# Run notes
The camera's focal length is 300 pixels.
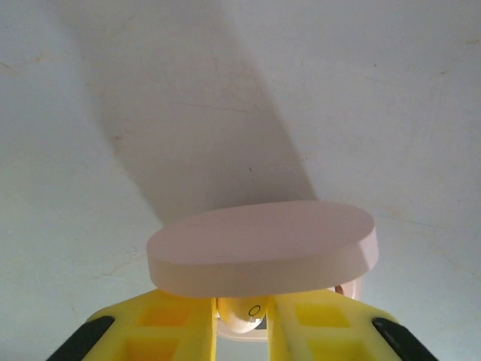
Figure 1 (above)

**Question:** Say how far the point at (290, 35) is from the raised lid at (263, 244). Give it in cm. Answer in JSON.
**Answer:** {"answer_cm": 7.3}

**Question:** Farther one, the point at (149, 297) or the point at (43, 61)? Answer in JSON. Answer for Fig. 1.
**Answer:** {"answer": "point at (43, 61)"}

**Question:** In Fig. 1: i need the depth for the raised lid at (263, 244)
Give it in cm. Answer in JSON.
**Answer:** {"answer_cm": 6.9}

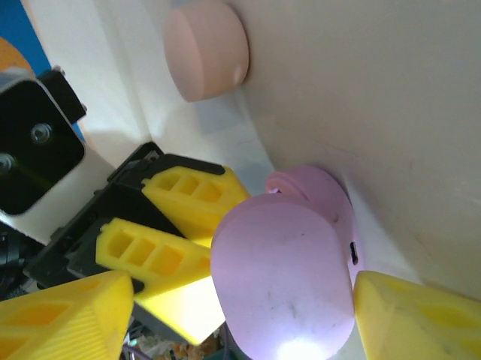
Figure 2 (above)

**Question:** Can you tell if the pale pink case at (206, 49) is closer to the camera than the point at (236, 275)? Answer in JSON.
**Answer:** {"answer": false}

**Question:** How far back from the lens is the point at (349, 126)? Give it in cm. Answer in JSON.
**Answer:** {"answer_cm": 8.9}

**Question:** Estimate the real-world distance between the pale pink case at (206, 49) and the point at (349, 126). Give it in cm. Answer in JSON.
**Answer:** {"answer_cm": 6.2}

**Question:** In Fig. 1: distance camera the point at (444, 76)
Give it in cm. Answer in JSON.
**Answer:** {"answer_cm": 9.8}

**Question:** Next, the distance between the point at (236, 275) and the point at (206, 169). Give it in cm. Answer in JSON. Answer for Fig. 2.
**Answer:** {"answer_cm": 5.9}

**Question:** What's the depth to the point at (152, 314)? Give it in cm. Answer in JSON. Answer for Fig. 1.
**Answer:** {"answer_cm": 7.0}

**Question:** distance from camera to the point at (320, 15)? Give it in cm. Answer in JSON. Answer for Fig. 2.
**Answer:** {"answer_cm": 8.3}

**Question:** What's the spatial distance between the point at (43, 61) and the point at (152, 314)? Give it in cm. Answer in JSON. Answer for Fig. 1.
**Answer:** {"answer_cm": 10.3}

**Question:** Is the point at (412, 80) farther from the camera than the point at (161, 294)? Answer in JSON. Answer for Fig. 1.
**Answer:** {"answer": true}

